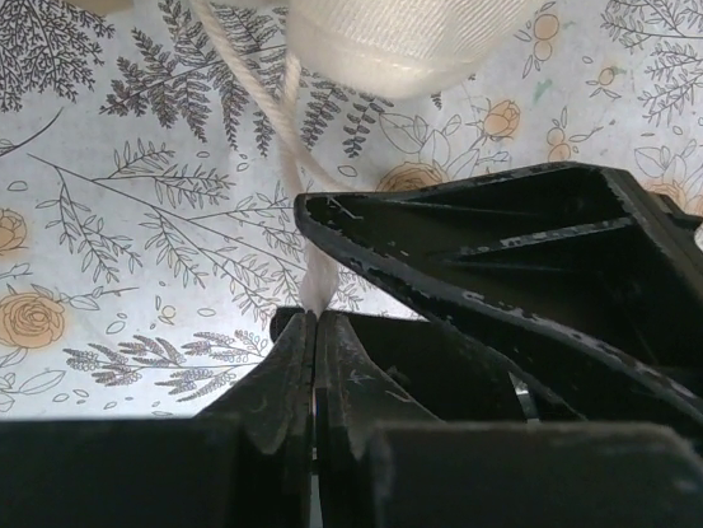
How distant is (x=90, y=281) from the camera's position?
0.226 m

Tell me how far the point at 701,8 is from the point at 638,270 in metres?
0.216

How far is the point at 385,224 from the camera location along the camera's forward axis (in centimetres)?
13.3

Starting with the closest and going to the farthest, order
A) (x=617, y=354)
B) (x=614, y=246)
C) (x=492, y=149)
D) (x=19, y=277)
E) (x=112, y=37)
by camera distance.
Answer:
1. (x=617, y=354)
2. (x=614, y=246)
3. (x=112, y=37)
4. (x=19, y=277)
5. (x=492, y=149)

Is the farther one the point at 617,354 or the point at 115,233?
the point at 115,233

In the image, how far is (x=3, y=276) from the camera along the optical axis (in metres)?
0.214

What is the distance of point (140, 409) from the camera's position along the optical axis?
0.254 m

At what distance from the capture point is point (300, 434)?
6.8 centimetres

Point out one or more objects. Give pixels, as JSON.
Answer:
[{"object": "thin cream cord", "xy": [280, 111]}]

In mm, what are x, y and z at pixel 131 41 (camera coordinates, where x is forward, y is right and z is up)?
(198, -82, 83)

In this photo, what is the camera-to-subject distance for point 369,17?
0.340ft

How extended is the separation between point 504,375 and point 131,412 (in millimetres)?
175

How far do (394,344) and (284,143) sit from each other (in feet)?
0.332

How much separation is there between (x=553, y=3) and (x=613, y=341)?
18.4 cm

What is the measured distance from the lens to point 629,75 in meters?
0.267

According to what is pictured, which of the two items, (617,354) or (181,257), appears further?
(181,257)

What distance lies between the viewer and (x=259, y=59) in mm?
214

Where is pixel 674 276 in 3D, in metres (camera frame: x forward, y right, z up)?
(0.115, 0.067, -0.003)
